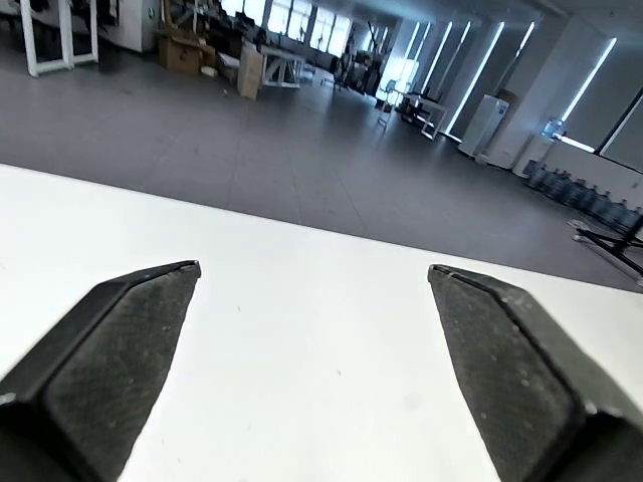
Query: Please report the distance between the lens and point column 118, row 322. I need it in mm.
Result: Around 63 mm.
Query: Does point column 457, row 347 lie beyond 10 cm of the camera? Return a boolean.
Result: False
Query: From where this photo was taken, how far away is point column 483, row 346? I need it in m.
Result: Around 0.069 m.
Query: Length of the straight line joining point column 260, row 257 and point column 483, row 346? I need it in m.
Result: Around 0.283 m.
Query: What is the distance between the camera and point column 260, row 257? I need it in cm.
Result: Around 33.2 cm.
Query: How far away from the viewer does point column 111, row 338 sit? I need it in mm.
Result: Around 61 mm.
